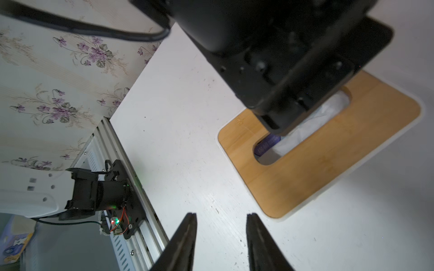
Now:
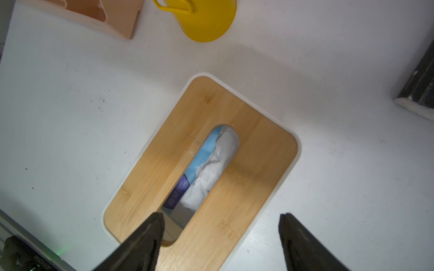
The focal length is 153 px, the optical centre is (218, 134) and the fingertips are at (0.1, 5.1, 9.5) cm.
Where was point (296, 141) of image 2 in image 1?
[418, 105]
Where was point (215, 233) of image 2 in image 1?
[313, 165]
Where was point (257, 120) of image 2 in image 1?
[374, 85]
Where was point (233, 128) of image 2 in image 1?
[345, 90]
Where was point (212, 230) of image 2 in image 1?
[310, 162]
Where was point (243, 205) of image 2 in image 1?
[349, 147]
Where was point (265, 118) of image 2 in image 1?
[384, 84]
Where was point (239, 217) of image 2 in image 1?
[343, 155]
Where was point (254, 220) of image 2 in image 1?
[361, 160]
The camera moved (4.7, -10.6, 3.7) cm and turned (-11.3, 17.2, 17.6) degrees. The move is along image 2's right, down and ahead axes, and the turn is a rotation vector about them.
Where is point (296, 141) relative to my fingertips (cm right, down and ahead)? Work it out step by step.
Match in image 1: (418, 105)
Lens distortion: small
Corrected for the turn = (418, 105) rotated by (11.3, -17.2, -17.6) degrees = (320, 41)
Parallax in y = 41 - 141 = -100 px
Pixels from centre = 41 - 134 = -93 px
Depth = (focal length · move down - pixels from centre · move ahead) / parallax = (153 · (-10.6) - (-93) · 3.7) / (-100) = (-1621.8 - (-344.1)) / (-100) = -1277.7 / (-100) = 12.8 cm
Right of the camera = (x - centre x) · depth / focal length = (296 - 218) · 12.8 / 153 = 6.5 cm
Down from the camera = (y - centre y) · depth / focal length = (141 - 134) · 12.8 / 153 = 0.6 cm
From the fingertips = (right, down, depth) - fingertips = (6.5, 0.6, 12.8) - (0.1, 5.1, 9.5) = (6.4, -4.5, 3.3) cm
Is that point where the fingertips would close? no
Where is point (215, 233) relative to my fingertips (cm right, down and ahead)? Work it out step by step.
Match in image 1: (313, 165)
Lens distortion: small
Corrected for the turn = (313, 165) rotated by (11.3, -17.2, -17.6) degrees = (258, 113)
Parallax in y = 113 - 233 = -120 px
Pixels from centre = 113 - 134 = -21 px
Depth = (focal length · move down - pixels from centre · move ahead) / parallax = (153 · (-10.6) - (-21) · 3.7) / (-120) = (-1621.8 - (-77.7)) / (-120) = -1544.1 / (-120) = 12.9 cm
Right of the camera ≈ -0.3 cm
Down from the camera ≈ 7.8 cm
From the fingertips = (right, down, depth) - fingertips = (-0.3, 7.8, 12.9) - (0.1, 5.1, 9.5) = (-0.4, 2.7, 3.4) cm
Is that point where the fingertips would close? no
